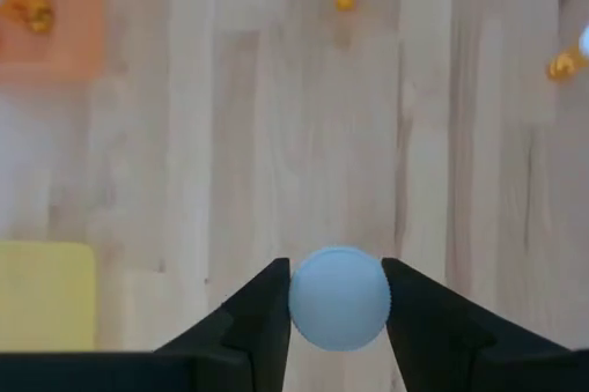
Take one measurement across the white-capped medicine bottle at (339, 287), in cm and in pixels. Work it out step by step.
Actual size ≈ 2.6 cm
Edges: (339, 245), (339, 350)
Size in pixels = 350 - 245 = 105 px
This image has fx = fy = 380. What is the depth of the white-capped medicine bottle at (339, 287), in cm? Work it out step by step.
Distance = focal length · actual size / size in pixels = 380 · 2.6 / 105 = 9.4 cm
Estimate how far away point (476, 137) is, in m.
0.35
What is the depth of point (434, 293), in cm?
8.1
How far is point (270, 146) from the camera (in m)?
0.38
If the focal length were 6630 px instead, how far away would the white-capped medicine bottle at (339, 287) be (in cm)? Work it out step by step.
Distance = focal length · actual size / size in pixels = 6630 · 2.6 / 105 = 164.2 cm
